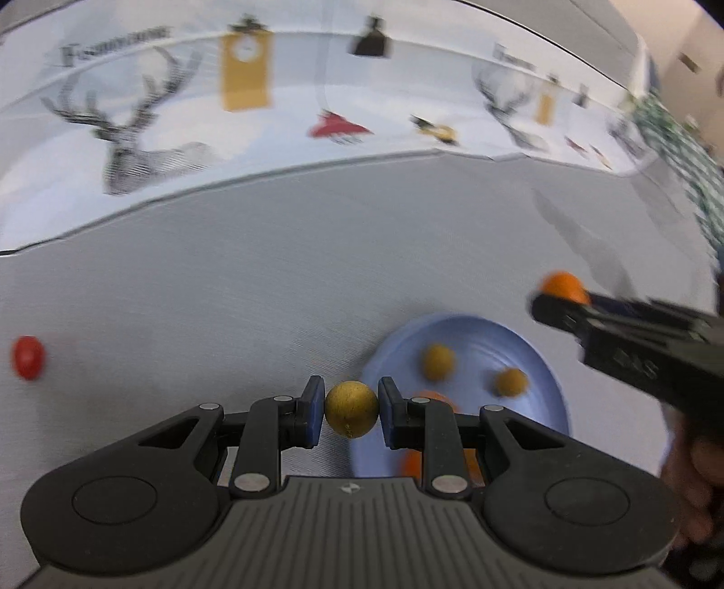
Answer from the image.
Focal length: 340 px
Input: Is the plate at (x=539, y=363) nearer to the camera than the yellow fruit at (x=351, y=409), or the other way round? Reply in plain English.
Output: Pretty sure it's the yellow fruit.
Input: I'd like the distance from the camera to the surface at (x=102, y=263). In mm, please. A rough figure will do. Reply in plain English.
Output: 228 millimeters.
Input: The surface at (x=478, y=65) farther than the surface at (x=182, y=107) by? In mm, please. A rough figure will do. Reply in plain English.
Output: Just about 122 millimeters.
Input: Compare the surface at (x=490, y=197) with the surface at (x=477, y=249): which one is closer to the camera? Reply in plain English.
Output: the surface at (x=477, y=249)
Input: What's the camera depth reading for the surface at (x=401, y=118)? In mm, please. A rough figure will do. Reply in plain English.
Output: Roughly 427 millimeters.
